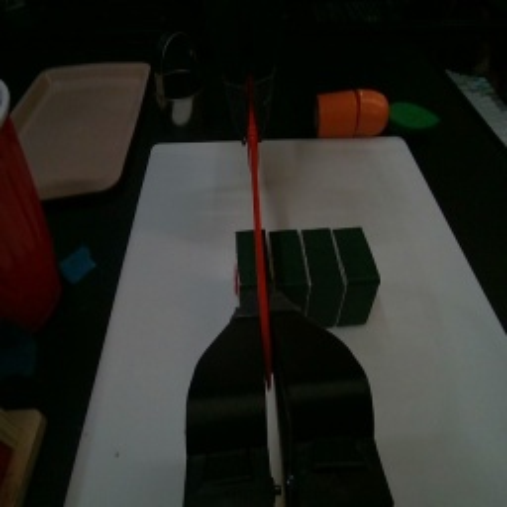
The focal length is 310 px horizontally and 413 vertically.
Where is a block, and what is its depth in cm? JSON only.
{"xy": [361, 278], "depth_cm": 17.7}
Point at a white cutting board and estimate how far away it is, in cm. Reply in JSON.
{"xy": [432, 349], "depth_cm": 19.6}
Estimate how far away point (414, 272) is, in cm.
23.2
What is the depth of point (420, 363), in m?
0.191
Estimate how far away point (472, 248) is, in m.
0.246
